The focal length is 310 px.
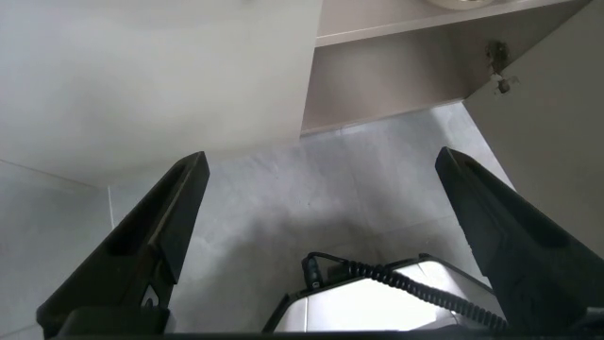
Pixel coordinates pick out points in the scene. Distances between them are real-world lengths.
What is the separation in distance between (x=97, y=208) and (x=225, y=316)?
345mm

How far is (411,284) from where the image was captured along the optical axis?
462mm

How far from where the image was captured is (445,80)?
690 mm

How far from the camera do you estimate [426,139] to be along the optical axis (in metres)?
0.770

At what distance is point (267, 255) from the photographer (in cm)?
68.1

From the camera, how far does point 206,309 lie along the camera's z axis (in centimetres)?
65.6

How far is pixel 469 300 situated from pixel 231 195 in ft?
1.607

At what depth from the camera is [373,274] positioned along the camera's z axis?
463mm

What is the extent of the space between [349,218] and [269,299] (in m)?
0.253

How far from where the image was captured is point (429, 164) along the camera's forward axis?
0.759m

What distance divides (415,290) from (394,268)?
1.77 inches

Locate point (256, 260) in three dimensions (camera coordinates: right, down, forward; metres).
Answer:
(-0.102, 0.194, 0.679)

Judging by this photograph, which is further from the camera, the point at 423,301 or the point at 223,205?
the point at 223,205

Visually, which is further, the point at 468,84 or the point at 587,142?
the point at 468,84

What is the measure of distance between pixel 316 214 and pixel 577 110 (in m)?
0.498

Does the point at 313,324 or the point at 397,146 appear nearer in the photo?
the point at 313,324

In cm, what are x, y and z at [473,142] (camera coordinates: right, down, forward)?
(43.3, -7.6, 77.5)

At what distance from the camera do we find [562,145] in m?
0.513

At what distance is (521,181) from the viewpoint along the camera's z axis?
2.033ft

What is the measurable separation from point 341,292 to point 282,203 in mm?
284

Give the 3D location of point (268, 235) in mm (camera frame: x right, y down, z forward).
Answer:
(-76, 142, 688)
